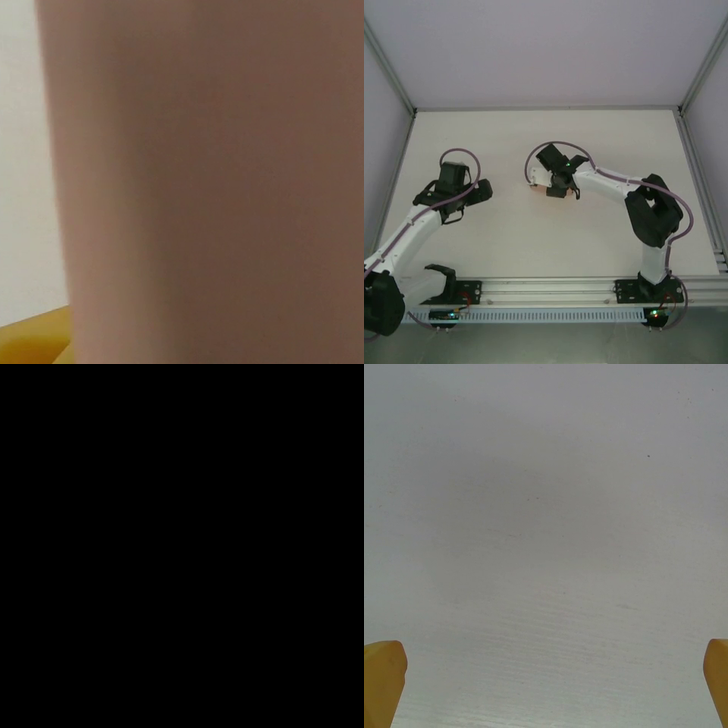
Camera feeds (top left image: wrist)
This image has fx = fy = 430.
Input: you're the gripper. is the paper box @ (x=276, y=134) less than 1.5 in from your fingertips? Yes or no?
Output: no
